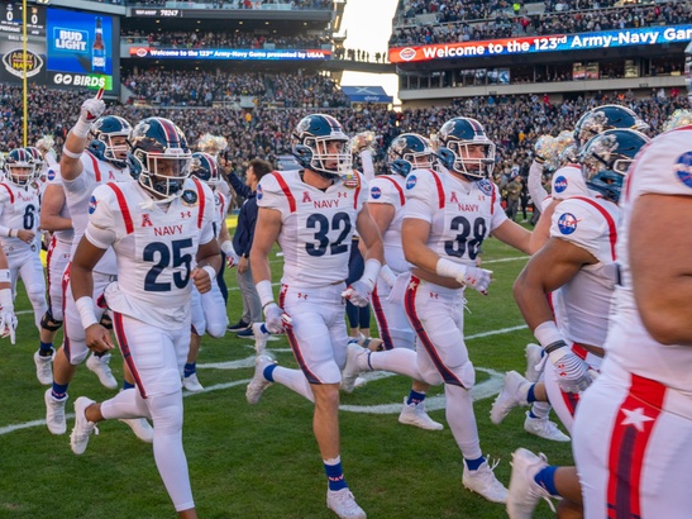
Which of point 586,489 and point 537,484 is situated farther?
point 537,484

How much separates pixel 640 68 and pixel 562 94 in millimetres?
4169

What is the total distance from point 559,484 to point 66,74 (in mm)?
45914

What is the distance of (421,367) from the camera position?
6.09 metres

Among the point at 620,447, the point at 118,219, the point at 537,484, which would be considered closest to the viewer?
the point at 620,447

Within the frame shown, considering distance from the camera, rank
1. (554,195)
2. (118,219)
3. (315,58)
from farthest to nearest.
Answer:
(315,58), (554,195), (118,219)

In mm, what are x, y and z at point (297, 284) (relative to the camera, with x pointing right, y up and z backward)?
(-357, -177, -5886)

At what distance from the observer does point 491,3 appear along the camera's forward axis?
148ft

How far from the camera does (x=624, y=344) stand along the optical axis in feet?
8.37

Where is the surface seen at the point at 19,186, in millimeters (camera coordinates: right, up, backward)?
(-4592, 1024, -10982)

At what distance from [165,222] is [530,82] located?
41.9 metres

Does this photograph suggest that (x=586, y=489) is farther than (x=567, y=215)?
No

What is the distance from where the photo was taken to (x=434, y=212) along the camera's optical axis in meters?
5.85

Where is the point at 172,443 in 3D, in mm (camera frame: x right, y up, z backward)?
(-996, -1051, -4602)

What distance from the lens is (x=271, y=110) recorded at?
5002cm

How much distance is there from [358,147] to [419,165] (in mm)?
3265

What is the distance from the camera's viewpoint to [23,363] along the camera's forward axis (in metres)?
9.10

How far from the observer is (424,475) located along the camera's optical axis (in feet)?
19.5

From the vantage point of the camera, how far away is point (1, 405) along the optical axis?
24.5 feet

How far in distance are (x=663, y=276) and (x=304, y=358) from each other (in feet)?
11.7

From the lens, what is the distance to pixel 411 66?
47.2 metres

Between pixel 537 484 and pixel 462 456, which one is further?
pixel 462 456

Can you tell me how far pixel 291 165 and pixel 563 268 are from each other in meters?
26.7
